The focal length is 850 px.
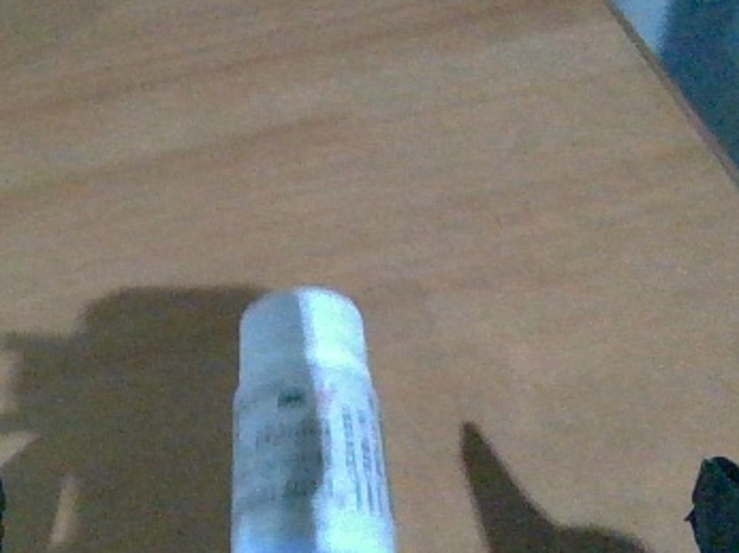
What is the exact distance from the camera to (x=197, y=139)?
0.854 feet

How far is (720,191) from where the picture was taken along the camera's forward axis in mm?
237

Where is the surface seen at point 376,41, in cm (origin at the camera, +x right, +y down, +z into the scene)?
(0.2, -7.8, 28.6)

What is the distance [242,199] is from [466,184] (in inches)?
2.49

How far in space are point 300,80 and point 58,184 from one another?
0.084 meters

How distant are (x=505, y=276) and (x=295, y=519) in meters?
0.094

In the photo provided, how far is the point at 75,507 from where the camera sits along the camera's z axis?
0.185 m

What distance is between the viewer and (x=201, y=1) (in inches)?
12.12

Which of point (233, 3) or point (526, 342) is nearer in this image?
point (526, 342)

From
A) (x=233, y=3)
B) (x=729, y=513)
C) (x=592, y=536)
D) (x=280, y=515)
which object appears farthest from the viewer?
(x=233, y=3)

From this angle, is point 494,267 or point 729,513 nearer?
point 729,513

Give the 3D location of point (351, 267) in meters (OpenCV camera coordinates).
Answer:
(-0.005, -0.002, 0.225)

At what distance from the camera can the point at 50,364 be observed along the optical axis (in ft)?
0.690

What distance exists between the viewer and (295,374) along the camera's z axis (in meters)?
0.171

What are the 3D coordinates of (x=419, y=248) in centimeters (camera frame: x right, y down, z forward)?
(1.3, -0.7, 22.8)

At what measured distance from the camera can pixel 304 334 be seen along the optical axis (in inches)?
6.98

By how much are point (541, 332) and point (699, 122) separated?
9.1 cm

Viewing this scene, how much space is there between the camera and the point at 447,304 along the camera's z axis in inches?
8.52

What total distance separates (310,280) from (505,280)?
4.9 cm

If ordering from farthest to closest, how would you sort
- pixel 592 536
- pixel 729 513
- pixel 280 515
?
pixel 592 536, pixel 280 515, pixel 729 513

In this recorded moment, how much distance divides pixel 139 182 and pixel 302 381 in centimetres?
10.8

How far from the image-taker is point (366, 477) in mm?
163

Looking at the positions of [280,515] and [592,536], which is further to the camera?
[592,536]
